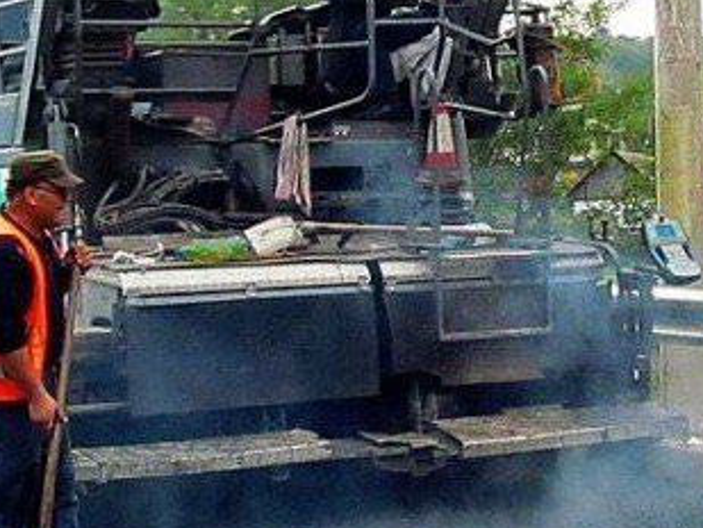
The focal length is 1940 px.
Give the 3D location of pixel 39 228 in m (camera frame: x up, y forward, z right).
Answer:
(0.10, 5.66, -0.90)

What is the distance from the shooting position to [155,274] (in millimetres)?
6506

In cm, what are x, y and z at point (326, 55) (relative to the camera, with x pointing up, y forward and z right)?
(82, 758, -10)

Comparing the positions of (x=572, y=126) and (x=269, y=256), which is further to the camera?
(x=572, y=126)

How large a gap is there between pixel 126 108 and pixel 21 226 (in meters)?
1.56

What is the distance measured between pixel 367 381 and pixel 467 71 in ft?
4.60

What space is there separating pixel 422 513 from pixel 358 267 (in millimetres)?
972

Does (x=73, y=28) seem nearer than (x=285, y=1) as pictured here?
Yes

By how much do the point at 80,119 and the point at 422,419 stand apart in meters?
1.66

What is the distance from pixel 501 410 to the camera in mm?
7173

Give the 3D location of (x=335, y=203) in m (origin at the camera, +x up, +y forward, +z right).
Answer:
(0.23, 7.43, -0.06)

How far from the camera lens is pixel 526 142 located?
751cm

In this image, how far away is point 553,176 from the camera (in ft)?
26.3

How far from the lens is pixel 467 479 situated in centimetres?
718

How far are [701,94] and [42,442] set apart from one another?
3.80m

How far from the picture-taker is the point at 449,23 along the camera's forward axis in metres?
7.12

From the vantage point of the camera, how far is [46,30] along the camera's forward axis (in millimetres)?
7057

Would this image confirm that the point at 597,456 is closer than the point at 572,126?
Yes

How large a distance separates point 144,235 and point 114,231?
0.11 meters

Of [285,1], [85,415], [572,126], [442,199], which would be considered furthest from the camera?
[572,126]

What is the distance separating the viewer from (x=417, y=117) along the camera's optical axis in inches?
285

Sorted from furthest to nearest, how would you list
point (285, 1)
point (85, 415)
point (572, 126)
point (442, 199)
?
point (572, 126)
point (285, 1)
point (442, 199)
point (85, 415)

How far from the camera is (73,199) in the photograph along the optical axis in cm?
696
